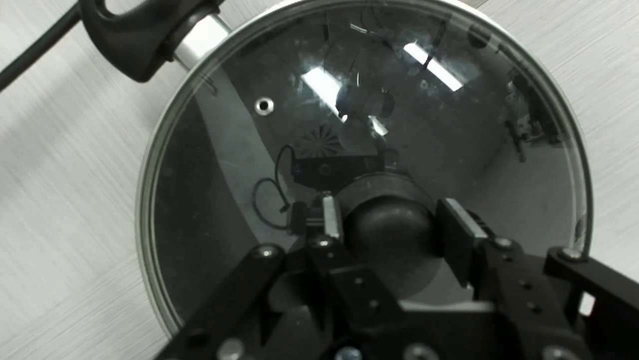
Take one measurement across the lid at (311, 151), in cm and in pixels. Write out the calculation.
Actual span ≈ 24.9 cm
Edge pixels: (140, 186), (565, 101)
Span in the image = √((565 - 140)² + (186 - 101)²) = 433 px
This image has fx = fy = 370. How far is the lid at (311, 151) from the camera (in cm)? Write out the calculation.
Distance from the camera = focal length · actual span / span in the image = 370 · 24.9 / 433 = 21.3 cm
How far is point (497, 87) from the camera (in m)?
0.21
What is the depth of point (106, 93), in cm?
29.2
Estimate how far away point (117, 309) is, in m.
0.32
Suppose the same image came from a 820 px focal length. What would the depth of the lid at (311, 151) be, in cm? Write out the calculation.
Distance from the camera = focal length · actual span / span in the image = 820 · 24.9 / 433 = 47.2 cm
